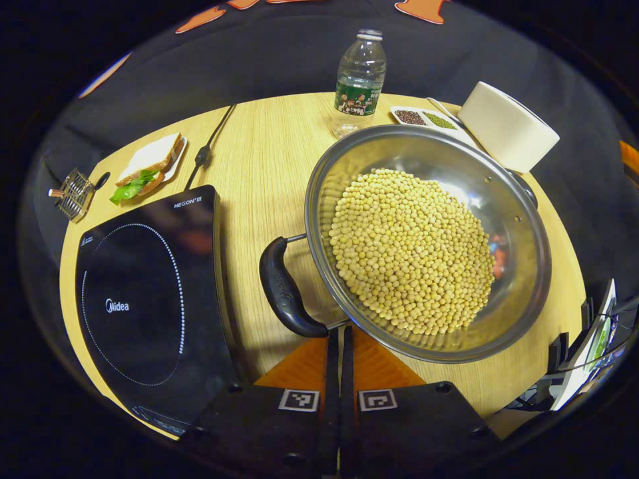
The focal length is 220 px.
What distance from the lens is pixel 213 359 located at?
0.118 metres

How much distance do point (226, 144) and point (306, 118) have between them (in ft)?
0.470

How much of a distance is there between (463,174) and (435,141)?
6.1 cm

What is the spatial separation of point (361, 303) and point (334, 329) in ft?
0.148

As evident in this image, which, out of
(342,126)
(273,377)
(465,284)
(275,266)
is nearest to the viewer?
(273,377)

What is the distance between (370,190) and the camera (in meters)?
0.220

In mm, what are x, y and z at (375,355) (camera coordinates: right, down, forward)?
(30, 75, 101)

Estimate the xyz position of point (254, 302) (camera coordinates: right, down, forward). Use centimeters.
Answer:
(-5.9, 6.3, 17.7)

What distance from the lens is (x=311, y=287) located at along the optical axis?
0.611 ft

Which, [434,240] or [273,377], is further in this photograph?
[434,240]

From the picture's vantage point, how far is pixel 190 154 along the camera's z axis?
26.8cm

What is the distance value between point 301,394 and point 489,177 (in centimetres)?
29.5

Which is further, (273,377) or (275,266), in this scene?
(275,266)

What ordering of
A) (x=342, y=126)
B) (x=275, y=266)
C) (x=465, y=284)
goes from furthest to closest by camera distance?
(x=342, y=126) > (x=465, y=284) > (x=275, y=266)

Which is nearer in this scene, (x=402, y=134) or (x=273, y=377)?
(x=273, y=377)

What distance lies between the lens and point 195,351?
119mm

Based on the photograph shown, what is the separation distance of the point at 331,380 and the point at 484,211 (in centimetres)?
27.0

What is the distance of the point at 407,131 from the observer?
0.624ft

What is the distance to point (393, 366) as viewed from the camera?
8.6 cm

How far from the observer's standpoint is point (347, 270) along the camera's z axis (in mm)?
183

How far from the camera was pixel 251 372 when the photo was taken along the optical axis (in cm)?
14.6

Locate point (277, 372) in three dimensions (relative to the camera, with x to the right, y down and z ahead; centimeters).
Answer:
(-2.3, 7.6, 8.6)

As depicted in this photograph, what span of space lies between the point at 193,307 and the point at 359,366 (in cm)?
12.7
